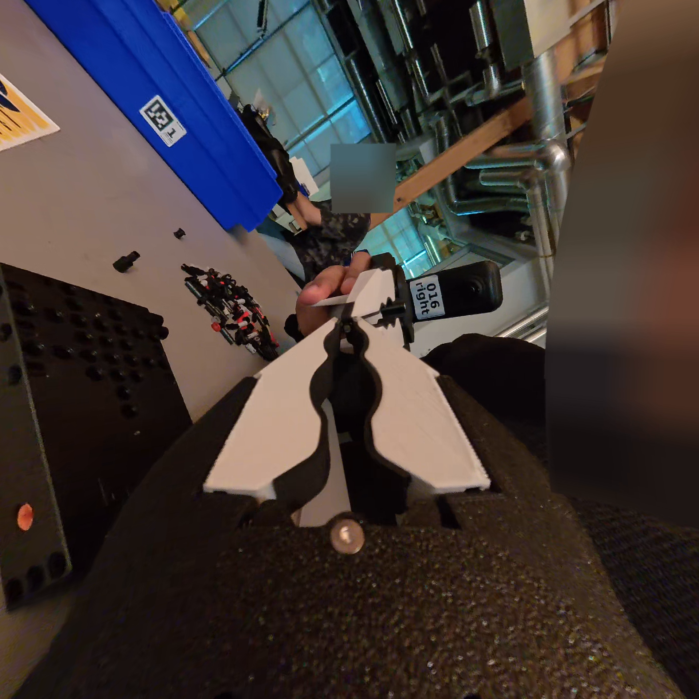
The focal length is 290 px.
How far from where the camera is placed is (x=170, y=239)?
0.27 metres

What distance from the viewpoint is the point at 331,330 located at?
12.1 cm

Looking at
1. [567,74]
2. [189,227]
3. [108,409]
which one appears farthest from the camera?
[567,74]

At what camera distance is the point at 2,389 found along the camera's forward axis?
0.09 meters

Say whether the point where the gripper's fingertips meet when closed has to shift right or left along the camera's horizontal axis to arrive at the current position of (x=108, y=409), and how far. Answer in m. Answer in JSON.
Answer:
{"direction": "left", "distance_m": 0.086}

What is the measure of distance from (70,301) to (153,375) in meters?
0.04

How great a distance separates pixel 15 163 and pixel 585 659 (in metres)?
0.29

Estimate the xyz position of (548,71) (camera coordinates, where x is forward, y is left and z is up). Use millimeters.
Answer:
(2058, -1399, 1948)

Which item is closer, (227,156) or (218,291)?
(218,291)

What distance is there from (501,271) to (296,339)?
3461 millimetres

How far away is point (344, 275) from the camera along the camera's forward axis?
0.25m

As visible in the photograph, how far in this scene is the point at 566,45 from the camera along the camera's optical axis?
2.26 metres

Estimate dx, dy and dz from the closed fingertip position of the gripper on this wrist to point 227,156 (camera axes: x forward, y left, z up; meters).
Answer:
(0.225, 0.157, 0.235)

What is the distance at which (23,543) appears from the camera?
77 millimetres

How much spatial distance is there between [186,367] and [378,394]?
6.03 inches

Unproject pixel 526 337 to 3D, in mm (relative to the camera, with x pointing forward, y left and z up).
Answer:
(3040, -1840, 126)

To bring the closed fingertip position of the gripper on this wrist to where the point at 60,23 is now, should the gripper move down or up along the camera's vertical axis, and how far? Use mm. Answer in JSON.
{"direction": "up", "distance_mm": 309}

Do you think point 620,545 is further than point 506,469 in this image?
Yes

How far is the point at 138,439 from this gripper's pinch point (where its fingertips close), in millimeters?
102

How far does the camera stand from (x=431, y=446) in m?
0.07

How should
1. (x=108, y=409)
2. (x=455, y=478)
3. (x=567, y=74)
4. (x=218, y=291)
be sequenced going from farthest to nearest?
(x=567, y=74)
(x=218, y=291)
(x=108, y=409)
(x=455, y=478)

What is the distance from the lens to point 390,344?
0.369ft

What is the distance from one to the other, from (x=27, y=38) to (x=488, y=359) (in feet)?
1.77

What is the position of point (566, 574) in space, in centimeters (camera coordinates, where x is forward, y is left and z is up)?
(5.1, -3.7, -3.9)

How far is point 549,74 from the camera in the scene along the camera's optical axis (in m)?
2.07

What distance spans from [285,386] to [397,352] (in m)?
0.04
